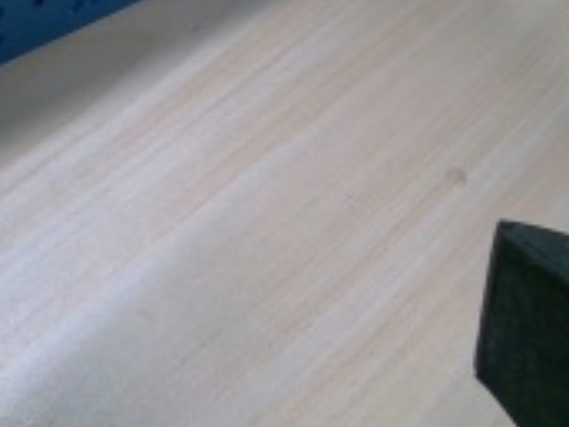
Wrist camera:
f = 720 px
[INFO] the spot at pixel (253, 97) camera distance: 20.2 centimeters.
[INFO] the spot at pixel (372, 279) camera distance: 18.3 centimeters.
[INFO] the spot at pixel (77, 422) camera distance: 13.8 centimeters.
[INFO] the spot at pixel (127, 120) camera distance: 18.2 centimeters.
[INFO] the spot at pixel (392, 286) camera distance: 18.4 centimeters.
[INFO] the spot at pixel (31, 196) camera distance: 16.0 centimeters.
